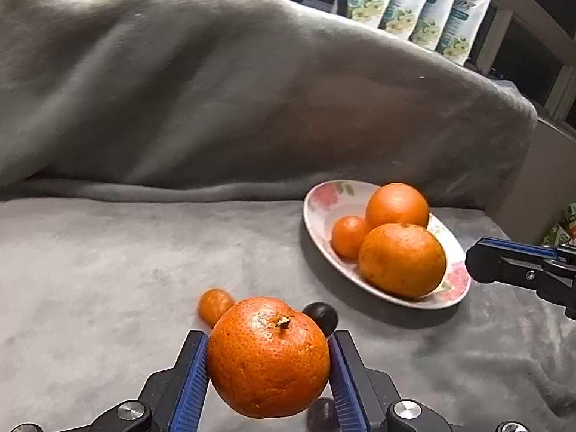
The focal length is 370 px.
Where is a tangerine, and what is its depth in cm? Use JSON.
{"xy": [394, 203], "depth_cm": 32.3}
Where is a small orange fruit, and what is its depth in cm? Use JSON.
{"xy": [400, 257], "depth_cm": 25.9}
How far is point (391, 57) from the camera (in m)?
0.313
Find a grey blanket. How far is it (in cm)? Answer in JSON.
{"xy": [105, 71], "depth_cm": 23.6}
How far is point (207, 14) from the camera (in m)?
0.243
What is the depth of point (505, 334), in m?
0.303
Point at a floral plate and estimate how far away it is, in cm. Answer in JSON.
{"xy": [330, 201], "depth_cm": 36.4}
